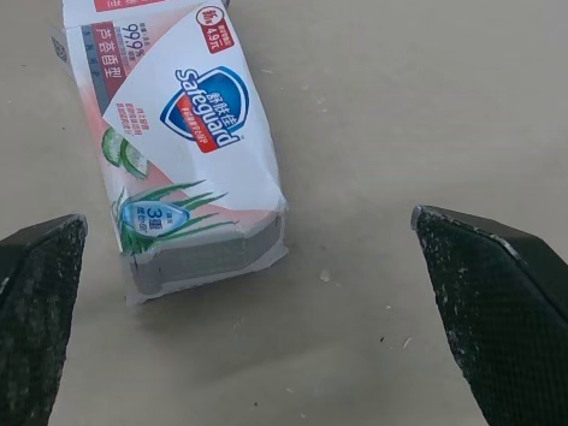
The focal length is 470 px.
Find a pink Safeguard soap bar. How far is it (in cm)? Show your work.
Position in the image: (172, 107)
Edges: (98, 144), (260, 104)
Apparent size = √((260 - 98)² + (144 - 104)²) = 167 px
Real size ≈ 5.1 cm
Depth = focal length · real size / apparent size = 470 · 5.1 / 167 = 14.4 cm
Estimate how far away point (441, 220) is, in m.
0.091
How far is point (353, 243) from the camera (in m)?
0.158
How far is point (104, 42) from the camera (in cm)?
16.1
